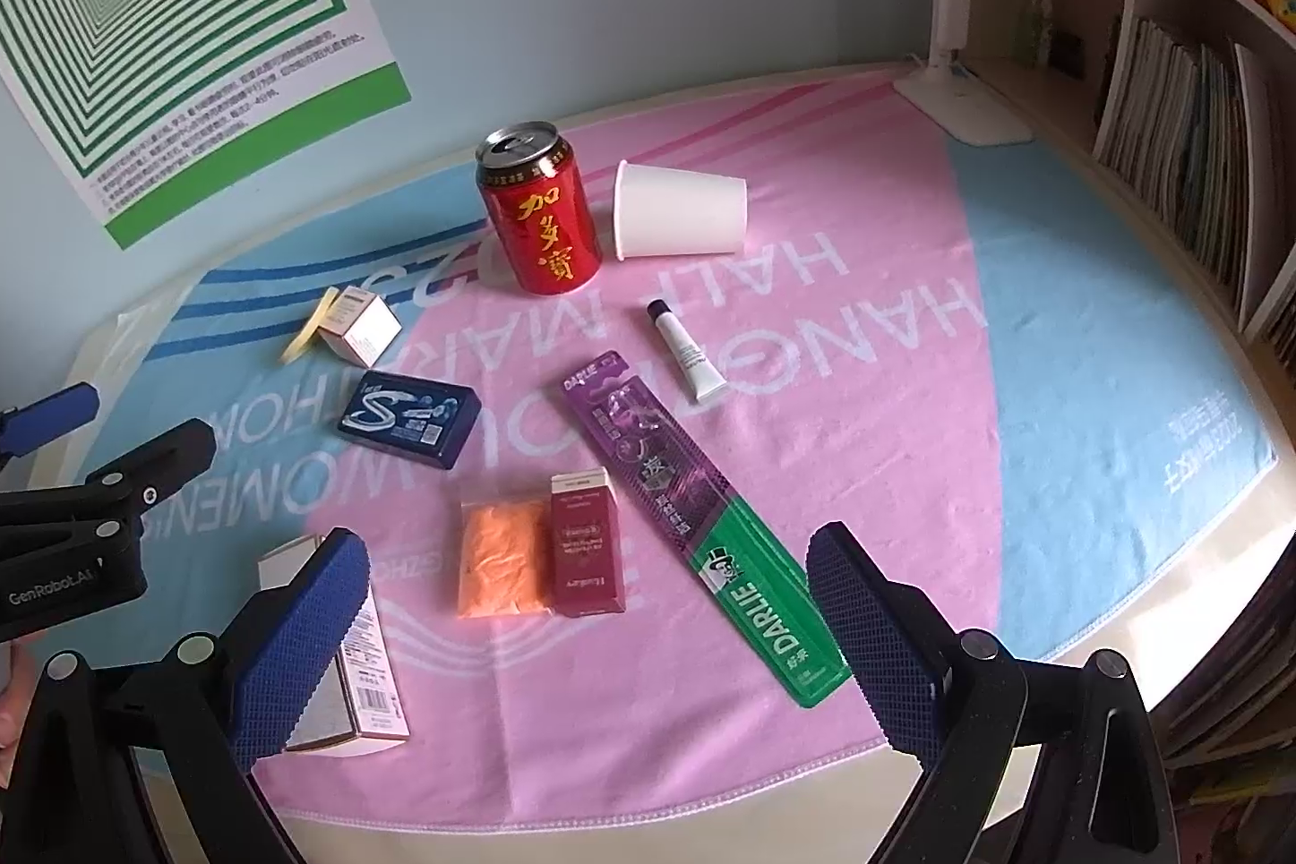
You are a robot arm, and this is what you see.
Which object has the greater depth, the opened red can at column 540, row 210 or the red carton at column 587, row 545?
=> The opened red can.
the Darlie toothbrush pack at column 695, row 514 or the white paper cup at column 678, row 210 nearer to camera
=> The Darlie toothbrush pack.
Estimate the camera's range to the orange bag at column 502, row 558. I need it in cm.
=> Roughly 26 cm.
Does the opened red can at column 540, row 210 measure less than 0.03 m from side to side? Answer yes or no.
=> No.
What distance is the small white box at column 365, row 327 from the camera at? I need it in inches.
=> Roughly 15 in.
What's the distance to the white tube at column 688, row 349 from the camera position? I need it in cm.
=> Roughly 32 cm.
